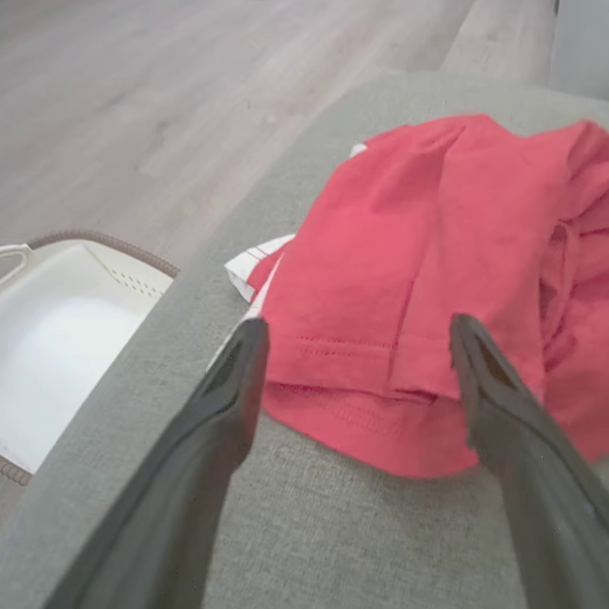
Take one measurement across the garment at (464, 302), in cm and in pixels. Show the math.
Real span ≈ 12.9 cm
Opposite edges: (375, 466), (560, 129)
Span in the image = √((560 − 375)² + (466 − 129)²) = 384 px
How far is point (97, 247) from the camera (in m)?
0.537
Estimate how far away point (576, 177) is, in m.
0.159
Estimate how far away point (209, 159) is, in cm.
91.9
